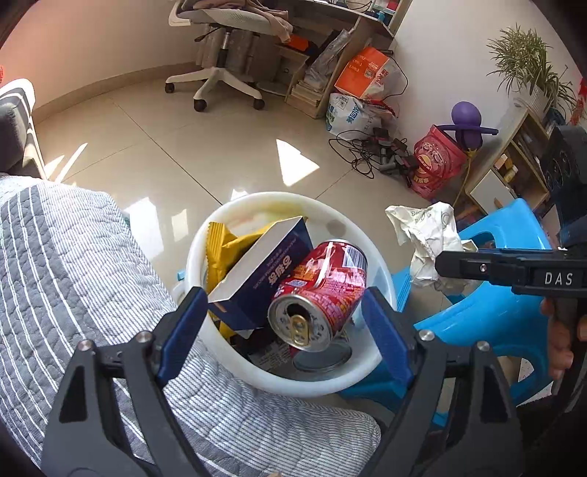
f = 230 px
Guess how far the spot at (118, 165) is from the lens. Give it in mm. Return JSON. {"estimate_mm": 572}
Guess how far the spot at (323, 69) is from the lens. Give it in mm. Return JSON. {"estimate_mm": 1002}
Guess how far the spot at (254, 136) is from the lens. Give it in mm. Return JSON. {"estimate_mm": 881}
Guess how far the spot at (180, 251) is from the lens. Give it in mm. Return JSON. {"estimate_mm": 486}
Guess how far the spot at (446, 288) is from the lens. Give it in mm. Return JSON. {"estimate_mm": 133}
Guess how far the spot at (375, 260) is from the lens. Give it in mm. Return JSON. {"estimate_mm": 220}
